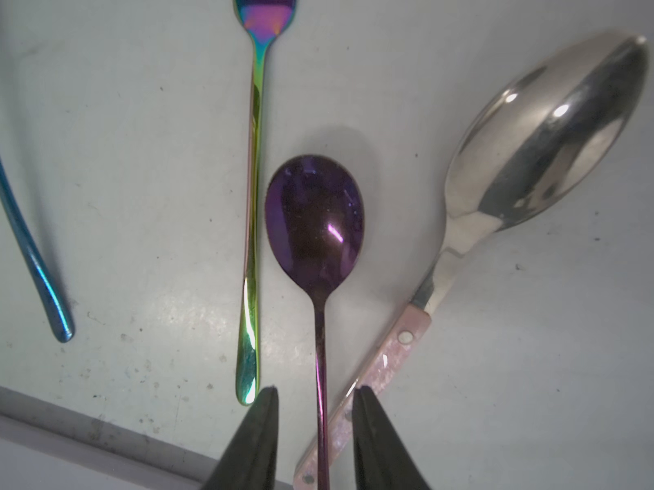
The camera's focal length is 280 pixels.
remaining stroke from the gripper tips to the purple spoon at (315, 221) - 34 mm
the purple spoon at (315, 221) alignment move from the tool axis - left 2 mm, up 49 mm
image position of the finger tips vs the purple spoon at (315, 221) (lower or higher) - lower
